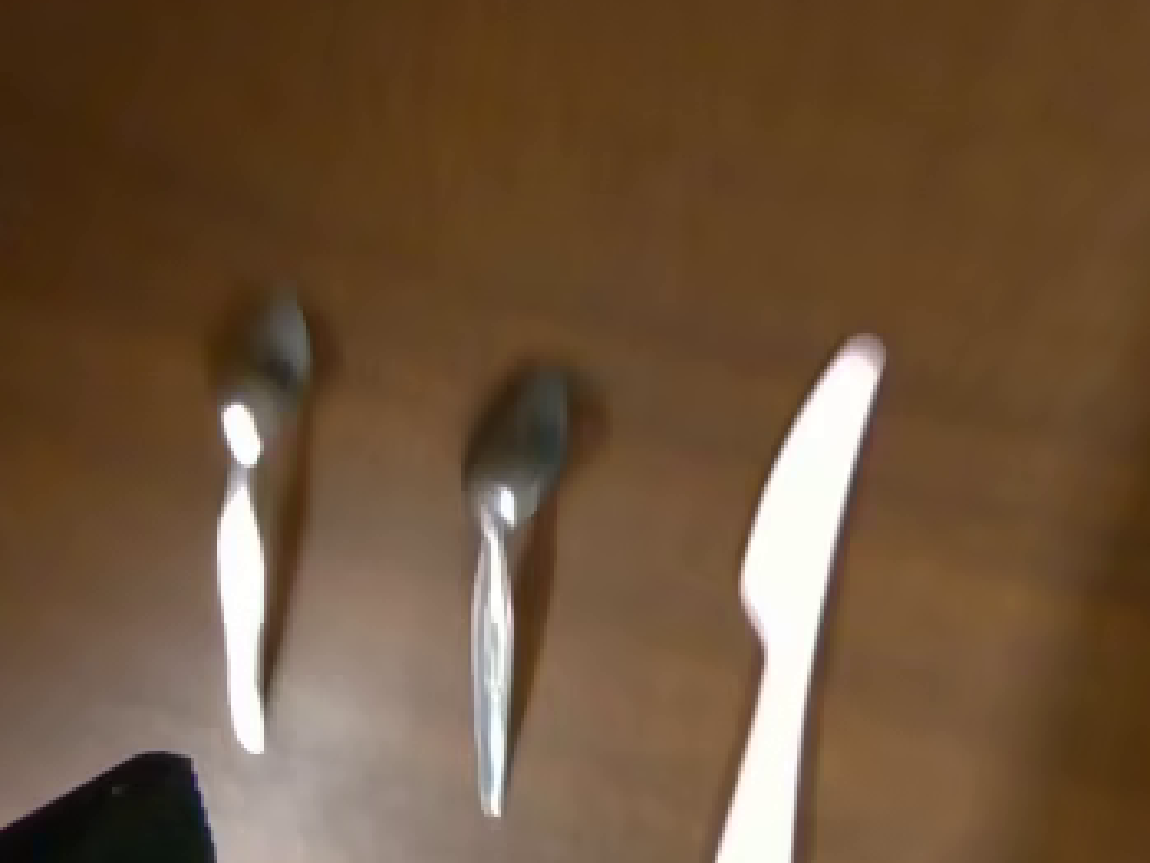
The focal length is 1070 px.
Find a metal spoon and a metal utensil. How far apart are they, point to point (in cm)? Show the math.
Metal spoon: at (525, 439), depth ≈ 29.3 cm
Metal utensil: at (268, 387), depth ≈ 30.9 cm
Difference across the image ≈ 7.9 cm
Depth difference = 30.9 - 29.3 = 1.6 cm
Total distance = √(difference across the image² + depth difference²) = √(7.9² + 1.6²) = 8.1 cm
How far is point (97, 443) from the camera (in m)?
0.324
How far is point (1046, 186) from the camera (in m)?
0.256
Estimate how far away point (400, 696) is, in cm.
31.2
